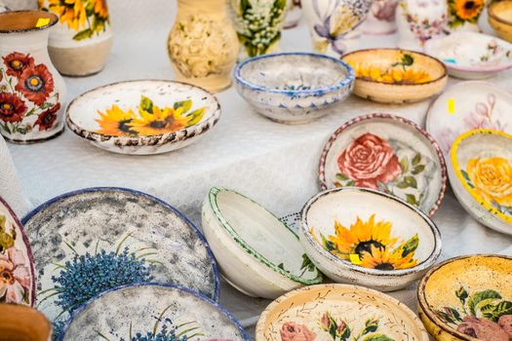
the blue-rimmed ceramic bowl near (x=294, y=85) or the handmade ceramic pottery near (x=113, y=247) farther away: The blue-rimmed ceramic bowl
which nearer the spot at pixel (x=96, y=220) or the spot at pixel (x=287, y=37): The spot at pixel (x=96, y=220)
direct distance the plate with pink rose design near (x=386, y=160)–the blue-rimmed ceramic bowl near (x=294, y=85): 0.21 meters
